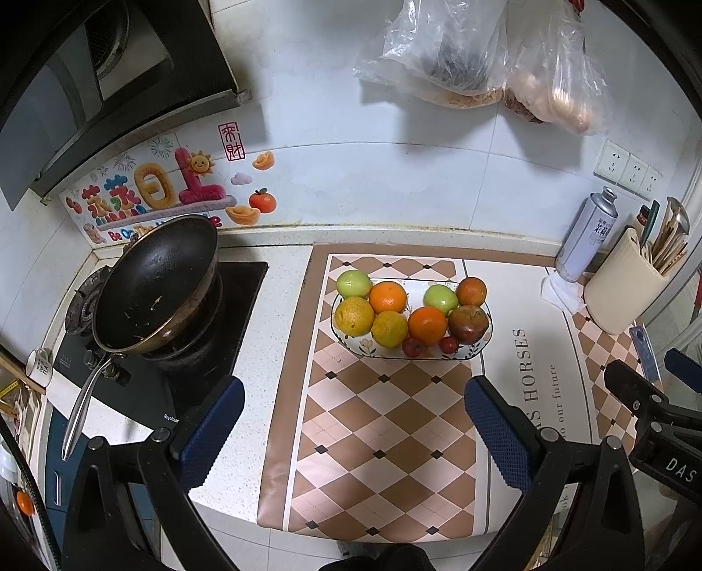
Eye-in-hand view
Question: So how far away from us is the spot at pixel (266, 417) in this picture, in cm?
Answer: 37 cm

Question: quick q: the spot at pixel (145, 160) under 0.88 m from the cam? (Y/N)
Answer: Y

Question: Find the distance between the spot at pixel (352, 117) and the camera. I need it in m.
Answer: 0.37 m

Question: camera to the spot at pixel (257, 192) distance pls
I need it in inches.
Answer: 20 in

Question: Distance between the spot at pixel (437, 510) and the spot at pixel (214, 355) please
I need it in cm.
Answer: 44 cm

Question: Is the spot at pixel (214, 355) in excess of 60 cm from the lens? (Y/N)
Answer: N

